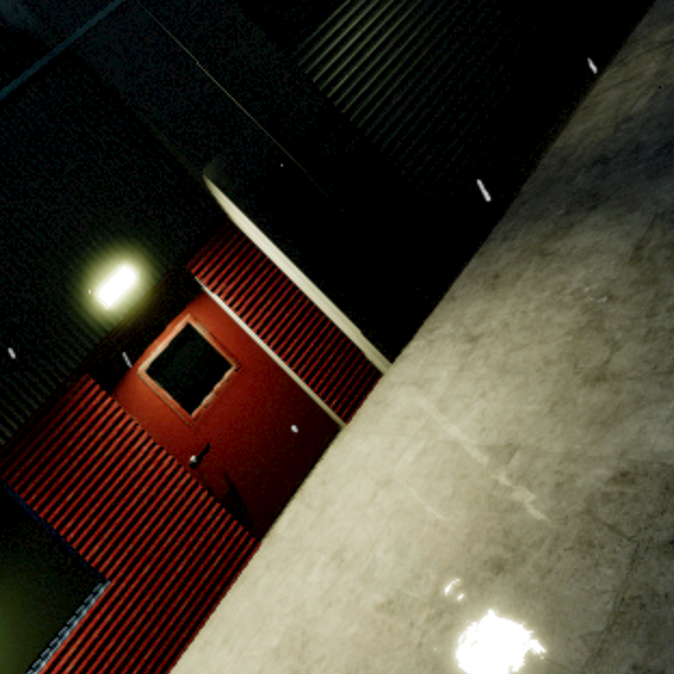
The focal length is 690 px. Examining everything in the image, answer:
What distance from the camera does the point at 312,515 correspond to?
6.87m

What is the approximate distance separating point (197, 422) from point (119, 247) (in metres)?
1.96

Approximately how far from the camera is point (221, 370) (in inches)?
290

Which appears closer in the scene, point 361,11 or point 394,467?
point 394,467

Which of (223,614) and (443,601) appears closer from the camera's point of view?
(443,601)

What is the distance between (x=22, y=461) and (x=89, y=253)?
2.05 meters

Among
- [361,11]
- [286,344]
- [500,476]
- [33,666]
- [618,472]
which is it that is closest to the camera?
[618,472]

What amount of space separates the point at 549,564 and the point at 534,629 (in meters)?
0.39

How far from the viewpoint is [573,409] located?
5.39 metres

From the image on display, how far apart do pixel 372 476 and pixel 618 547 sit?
8.45 feet

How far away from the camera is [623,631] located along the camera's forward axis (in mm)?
3980

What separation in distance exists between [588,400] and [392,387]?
253cm

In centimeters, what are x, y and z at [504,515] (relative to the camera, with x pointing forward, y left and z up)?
(511, -101, -109)

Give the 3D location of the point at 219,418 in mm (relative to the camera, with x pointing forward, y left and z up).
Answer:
(7304, 1276, -793)

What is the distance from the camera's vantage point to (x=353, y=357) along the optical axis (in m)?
7.99

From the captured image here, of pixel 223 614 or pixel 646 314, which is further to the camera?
pixel 223 614

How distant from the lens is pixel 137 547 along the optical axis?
22.0 ft

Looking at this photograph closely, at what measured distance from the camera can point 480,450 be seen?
5788 mm

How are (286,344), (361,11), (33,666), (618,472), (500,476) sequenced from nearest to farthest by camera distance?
(618,472) < (500,476) < (33,666) < (286,344) < (361,11)

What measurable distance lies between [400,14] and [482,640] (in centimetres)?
767

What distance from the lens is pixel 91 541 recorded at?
256 inches

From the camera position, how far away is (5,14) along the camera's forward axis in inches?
263

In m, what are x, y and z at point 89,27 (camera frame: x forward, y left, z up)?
(6.48, 2.58, 3.24)
